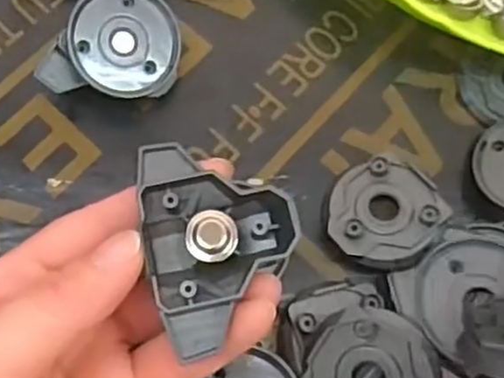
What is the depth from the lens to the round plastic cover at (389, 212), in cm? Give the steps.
Edges: (345, 254), (426, 174)
Real span across the view ≈ 4.1 cm
Apparent span = √((426 − 345)² + (254 − 174)²) = 114 px
Focal length ≈ 690 px
Depth = focal length × real span ÷ apparent span = 690 × 4.1 ÷ 114 = 24.8 cm
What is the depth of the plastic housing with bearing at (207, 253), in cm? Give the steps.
Edges: (181, 146), (182, 362)
Real span across the view ≈ 6.1 cm
Apparent span = √((182 − 181)² + (362 − 146)²) = 216 px
Depth = focal length × real span ÷ apparent span = 690 × 6.1 ÷ 216 = 19.5 cm
